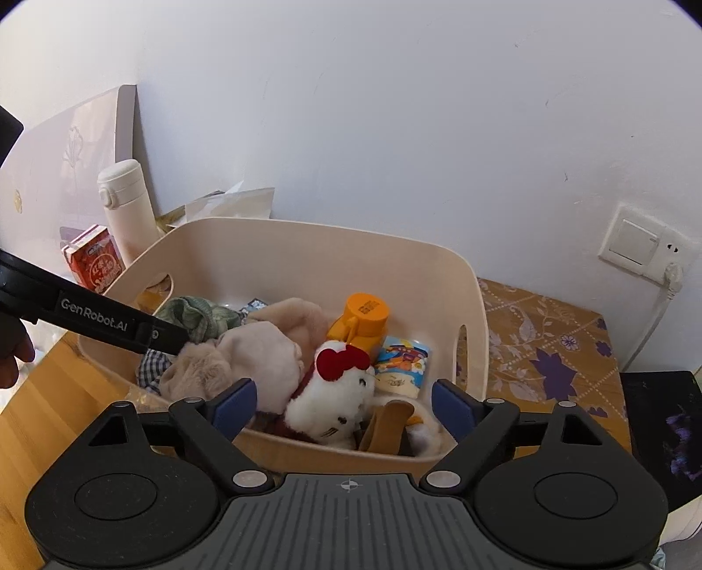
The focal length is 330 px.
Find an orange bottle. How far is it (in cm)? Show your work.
Location: (362, 327)
Opposite edges: (343, 313), (385, 335)
Apparent span = √((385 − 343)² + (335 − 313)²) = 47 px
True span ≈ 4.0 cm
Distance from the camera = focal length × true span / apparent span = 330 × 4.0 / 47 = 28.1 cm
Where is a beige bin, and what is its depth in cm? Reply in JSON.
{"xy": [227, 262], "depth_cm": 34.5}
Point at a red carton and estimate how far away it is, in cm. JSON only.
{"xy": [91, 256], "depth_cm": 28.5}
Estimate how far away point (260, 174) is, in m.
0.46
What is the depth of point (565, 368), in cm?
32.8
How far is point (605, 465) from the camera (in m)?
0.05
